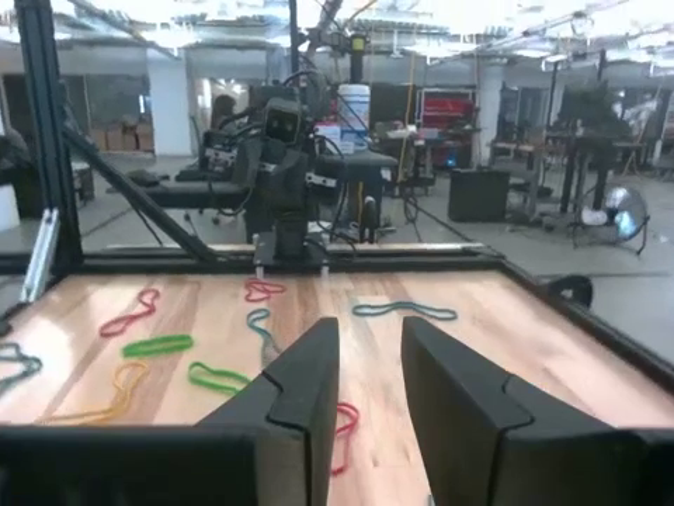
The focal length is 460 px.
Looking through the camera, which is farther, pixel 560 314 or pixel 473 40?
pixel 473 40

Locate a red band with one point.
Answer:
(344, 420)

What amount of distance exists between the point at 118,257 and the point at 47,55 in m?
0.32

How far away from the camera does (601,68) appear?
4.62 meters

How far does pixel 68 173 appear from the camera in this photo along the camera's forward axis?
2.258 ft

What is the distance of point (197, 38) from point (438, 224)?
2.95m

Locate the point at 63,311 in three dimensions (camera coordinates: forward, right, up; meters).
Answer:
(0.593, -0.362, -0.077)

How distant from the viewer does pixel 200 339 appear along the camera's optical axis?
1.746 ft

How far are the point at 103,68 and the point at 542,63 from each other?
4.38 meters

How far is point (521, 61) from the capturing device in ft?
15.38

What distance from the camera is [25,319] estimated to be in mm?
566

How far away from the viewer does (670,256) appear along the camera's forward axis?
377.5cm

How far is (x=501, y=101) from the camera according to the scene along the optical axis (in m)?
4.73

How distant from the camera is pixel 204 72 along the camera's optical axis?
14.759 feet

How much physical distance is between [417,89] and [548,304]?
4288 millimetres

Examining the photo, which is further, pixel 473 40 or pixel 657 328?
pixel 473 40

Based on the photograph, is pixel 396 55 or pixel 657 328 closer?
pixel 657 328

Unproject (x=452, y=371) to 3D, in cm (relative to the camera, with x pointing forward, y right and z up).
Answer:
(7.6, 1.9, -2.0)
